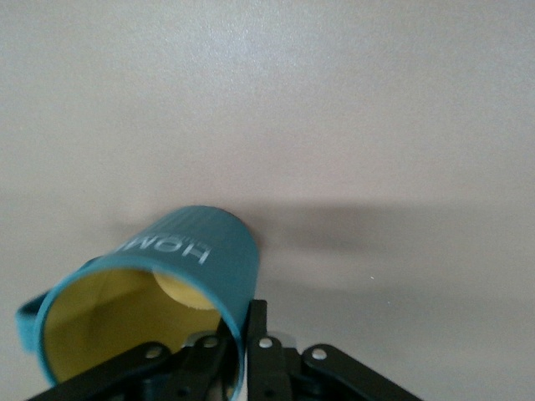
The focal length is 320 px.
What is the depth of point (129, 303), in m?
0.178
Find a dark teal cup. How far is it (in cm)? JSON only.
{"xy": [180, 277], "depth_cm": 11.5}
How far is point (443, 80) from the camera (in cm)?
18.4
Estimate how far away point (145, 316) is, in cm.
18.5
